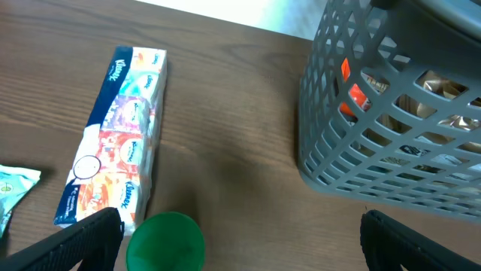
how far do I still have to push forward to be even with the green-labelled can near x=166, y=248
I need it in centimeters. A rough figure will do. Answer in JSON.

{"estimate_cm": 7}

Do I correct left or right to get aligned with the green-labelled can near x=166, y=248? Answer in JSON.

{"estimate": "left"}

